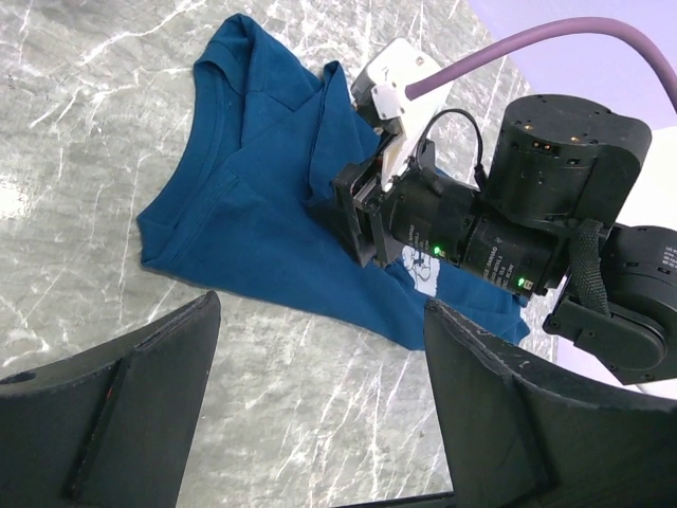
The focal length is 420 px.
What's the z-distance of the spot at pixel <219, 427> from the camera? The depth of the spot at pixel <219, 427> is 33.5 cm.
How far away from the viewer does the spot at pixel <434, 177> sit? Measured from the camera, the spot at pixel <434, 177> is 28.5 cm away.
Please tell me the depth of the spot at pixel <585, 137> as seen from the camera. The camera's distance to the spot at pixel <585, 137> comes out to 19.7 cm.
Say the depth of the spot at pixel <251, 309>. The photo places the spot at pixel <251, 309> at a depth of 35.9 cm.
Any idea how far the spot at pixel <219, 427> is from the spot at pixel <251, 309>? distance from the spot at pixel <219, 427> to the spot at pixel <251, 309> is roughly 9.8 cm
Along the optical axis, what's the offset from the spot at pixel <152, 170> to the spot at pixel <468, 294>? Along the optical axis, the spot at pixel <468, 294> is offset behind the spot at pixel <152, 170> by 27.9 cm.
